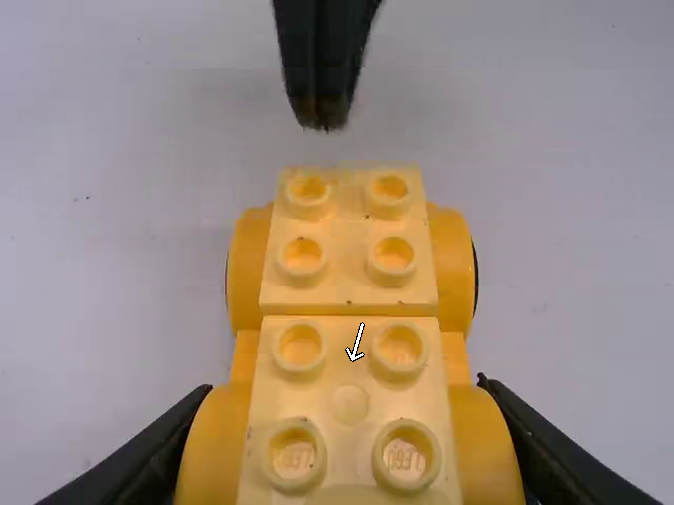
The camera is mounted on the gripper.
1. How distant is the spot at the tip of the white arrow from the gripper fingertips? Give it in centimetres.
approx. 3.2 cm
